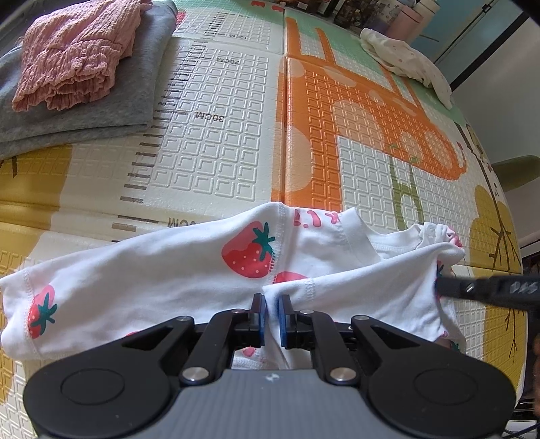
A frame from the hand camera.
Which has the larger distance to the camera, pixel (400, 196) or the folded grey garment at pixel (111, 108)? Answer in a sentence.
Of the pair pixel (400, 196) and the folded grey garment at pixel (111, 108), the one farther out is pixel (400, 196).
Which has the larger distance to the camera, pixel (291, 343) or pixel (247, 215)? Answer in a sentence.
Of the pair pixel (291, 343) and pixel (247, 215), the one farther out is pixel (247, 215).
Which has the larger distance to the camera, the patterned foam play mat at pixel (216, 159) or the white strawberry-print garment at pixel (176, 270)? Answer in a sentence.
Of the pair the patterned foam play mat at pixel (216, 159) and the white strawberry-print garment at pixel (176, 270), the one farther out is the patterned foam play mat.
